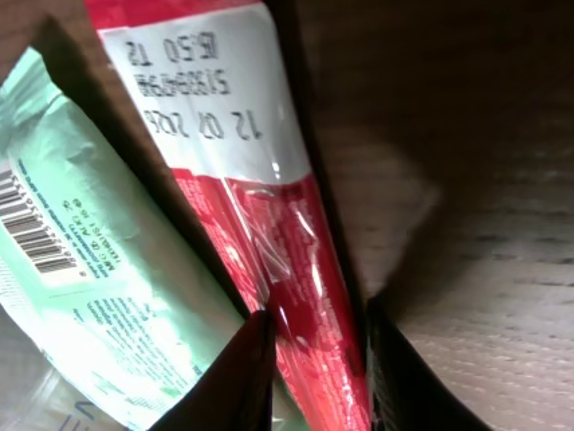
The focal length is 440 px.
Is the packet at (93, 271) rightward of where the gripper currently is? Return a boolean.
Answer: False
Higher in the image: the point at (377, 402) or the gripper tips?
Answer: The gripper tips
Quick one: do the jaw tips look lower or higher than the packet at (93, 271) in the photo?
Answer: Lower
